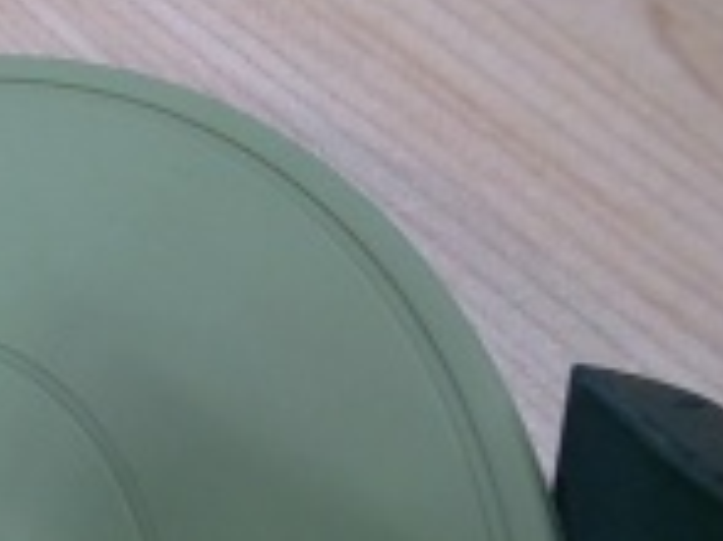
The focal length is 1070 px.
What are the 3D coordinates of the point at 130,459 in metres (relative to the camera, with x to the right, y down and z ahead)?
(-0.027, 0.022, 0.120)

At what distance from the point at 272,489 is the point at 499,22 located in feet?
0.235

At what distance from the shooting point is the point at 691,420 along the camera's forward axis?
9.1 cm

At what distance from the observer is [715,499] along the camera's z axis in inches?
3.17

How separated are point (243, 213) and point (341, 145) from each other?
0.021 meters

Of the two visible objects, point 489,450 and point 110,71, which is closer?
point 489,450

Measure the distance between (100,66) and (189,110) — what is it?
0.58 inches

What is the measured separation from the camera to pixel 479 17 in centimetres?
15.3

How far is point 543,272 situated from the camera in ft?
0.458

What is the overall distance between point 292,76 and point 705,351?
63mm

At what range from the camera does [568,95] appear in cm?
14.8

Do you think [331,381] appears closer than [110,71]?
Yes

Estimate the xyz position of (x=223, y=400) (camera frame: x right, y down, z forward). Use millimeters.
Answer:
(-16, 15, 123)

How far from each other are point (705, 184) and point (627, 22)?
2.4cm

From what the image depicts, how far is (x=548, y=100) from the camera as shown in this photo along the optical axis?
0.485ft

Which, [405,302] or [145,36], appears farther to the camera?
[145,36]

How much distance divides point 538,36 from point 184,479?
0.075m

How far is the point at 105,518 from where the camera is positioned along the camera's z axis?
11.7 centimetres

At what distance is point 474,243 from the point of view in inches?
5.57

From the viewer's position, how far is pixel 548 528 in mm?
116

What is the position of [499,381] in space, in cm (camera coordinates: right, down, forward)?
(1.5, 1.2, 12.4)
